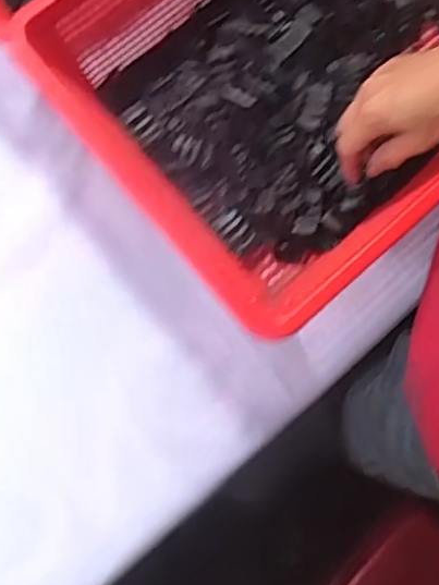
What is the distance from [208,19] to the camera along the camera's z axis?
58.4 cm

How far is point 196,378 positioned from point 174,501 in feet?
0.313

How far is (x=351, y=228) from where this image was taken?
1.827ft

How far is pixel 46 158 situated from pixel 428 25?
37.8 cm

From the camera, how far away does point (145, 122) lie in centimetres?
58.1

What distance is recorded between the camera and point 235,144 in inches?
22.50

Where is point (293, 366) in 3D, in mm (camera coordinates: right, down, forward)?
(63, 61, 568)

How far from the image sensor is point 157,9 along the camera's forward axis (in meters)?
0.580

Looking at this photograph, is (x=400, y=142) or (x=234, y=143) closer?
(x=400, y=142)

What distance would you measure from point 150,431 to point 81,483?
66 millimetres

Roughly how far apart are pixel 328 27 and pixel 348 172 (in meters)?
0.168

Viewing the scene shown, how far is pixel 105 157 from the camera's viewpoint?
477 millimetres

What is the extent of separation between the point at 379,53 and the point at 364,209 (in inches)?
6.15

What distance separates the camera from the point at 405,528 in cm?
77.8

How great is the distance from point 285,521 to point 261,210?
652 millimetres

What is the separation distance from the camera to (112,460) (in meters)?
0.576

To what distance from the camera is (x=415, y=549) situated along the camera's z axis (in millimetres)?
767

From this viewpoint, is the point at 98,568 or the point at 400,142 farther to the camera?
the point at 98,568

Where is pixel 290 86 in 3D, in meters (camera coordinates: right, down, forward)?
(0.063, -0.184, 0.574)

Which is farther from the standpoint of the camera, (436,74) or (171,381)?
(171,381)

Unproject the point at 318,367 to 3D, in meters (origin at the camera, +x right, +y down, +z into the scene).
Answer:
(0.084, 0.062, 0.569)
